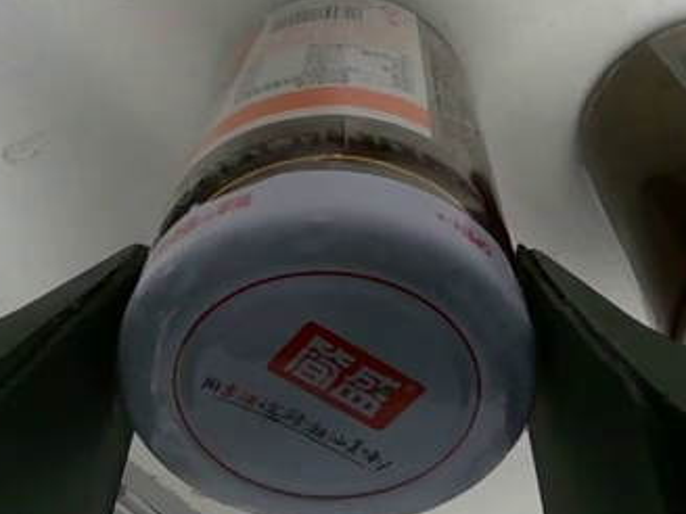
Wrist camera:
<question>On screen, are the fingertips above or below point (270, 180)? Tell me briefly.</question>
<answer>In the photo, the fingertips are below point (270, 180).</answer>
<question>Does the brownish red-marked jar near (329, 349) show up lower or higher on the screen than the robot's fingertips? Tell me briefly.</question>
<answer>In the shot, the brownish red-marked jar near (329, 349) appears lower than the robot's fingertips.</answer>
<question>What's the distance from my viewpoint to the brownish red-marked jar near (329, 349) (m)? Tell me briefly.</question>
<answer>Around 0.113 meters.</answer>
